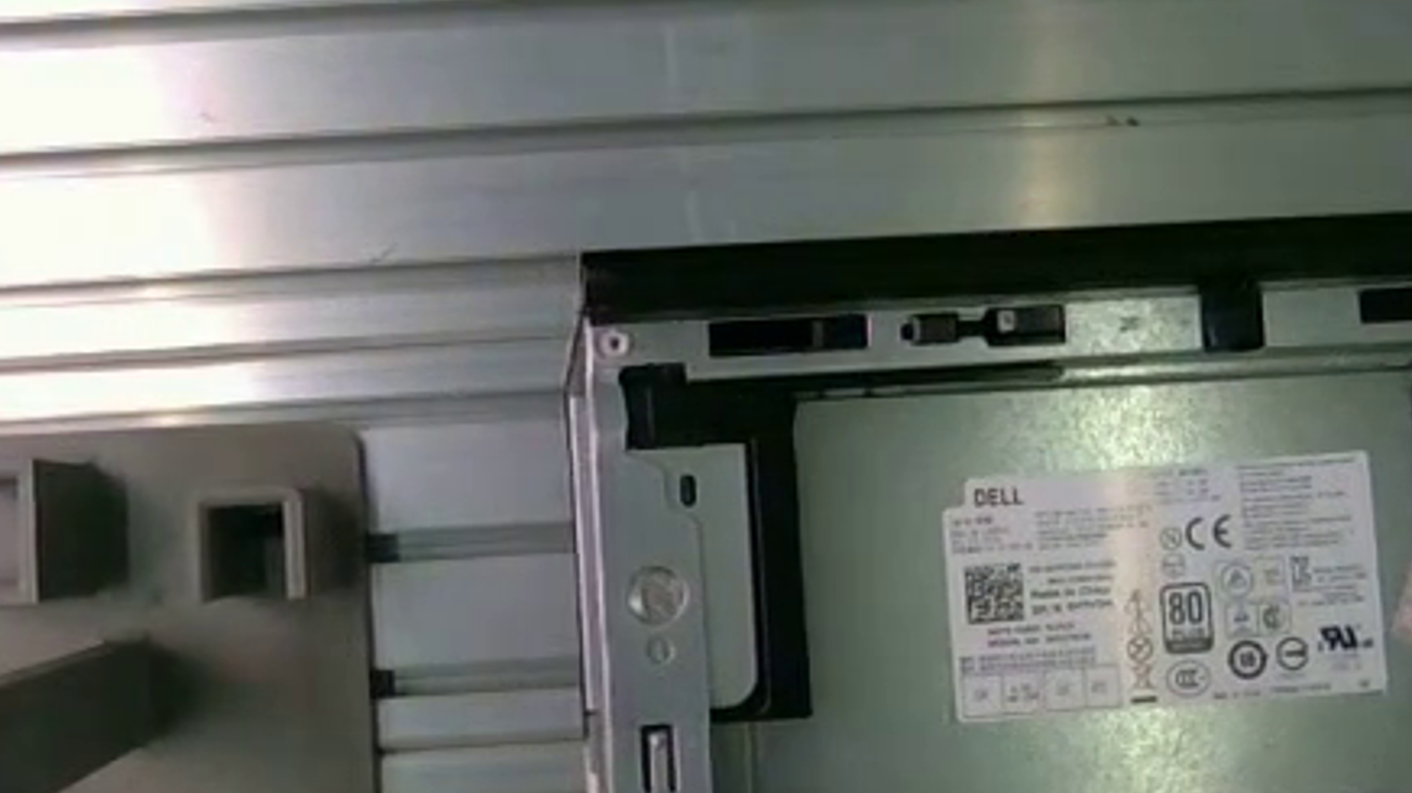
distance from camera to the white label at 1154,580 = 0.224 meters
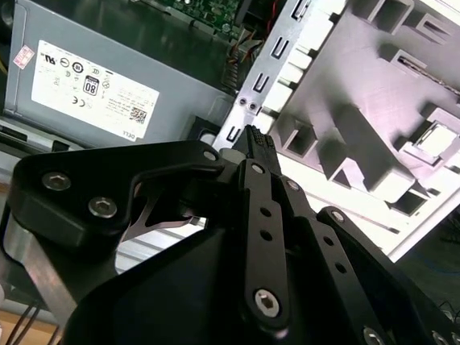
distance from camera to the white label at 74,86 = 0.206 meters
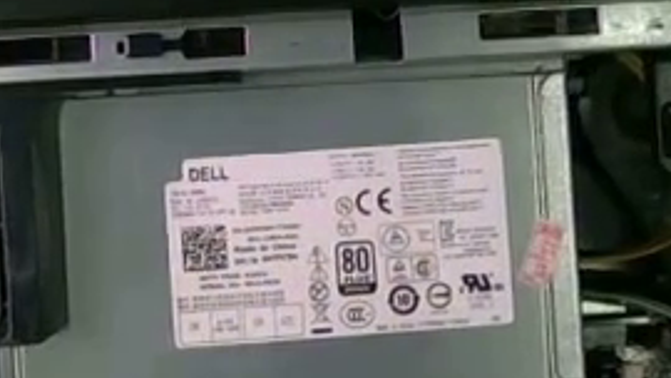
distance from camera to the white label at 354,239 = 0.224 meters
